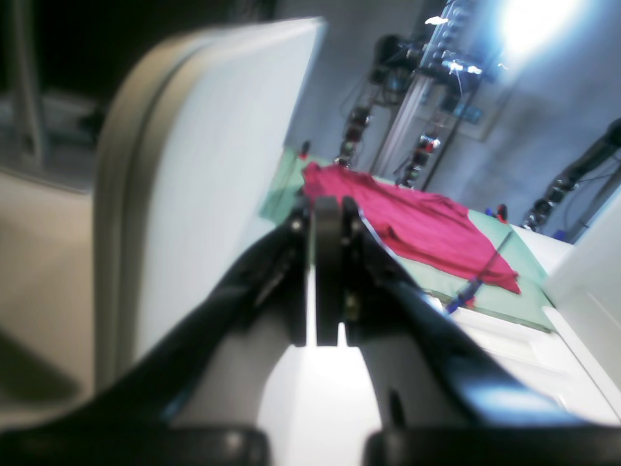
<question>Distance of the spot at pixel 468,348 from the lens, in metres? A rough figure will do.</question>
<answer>Roughly 0.06 m.</answer>
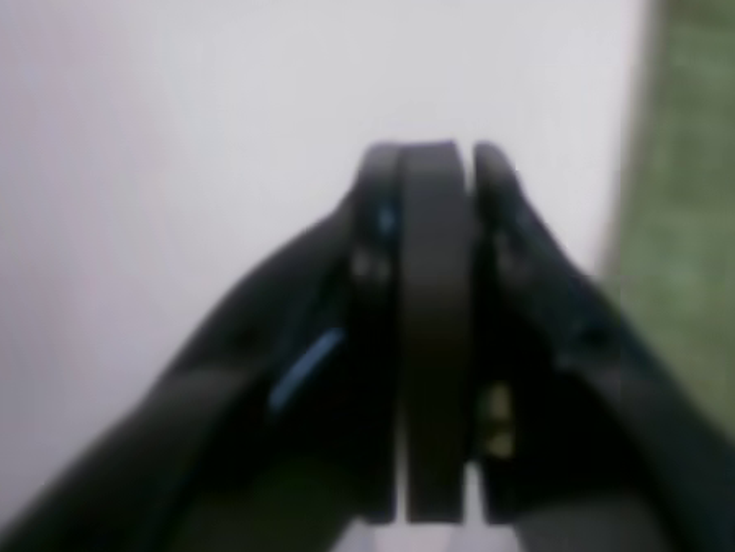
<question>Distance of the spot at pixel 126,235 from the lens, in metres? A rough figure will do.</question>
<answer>Roughly 0.18 m.</answer>
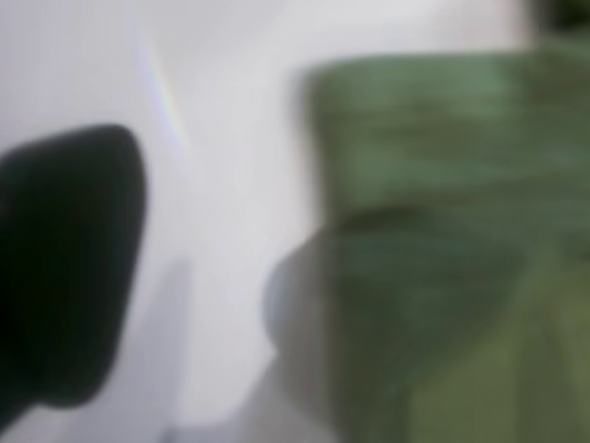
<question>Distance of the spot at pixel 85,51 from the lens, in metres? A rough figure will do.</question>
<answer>Roughly 0.17 m.</answer>
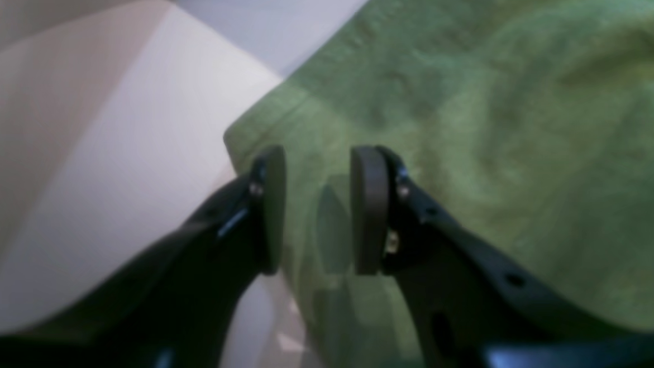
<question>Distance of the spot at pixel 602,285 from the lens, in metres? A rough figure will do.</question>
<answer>Roughly 0.12 m.</answer>
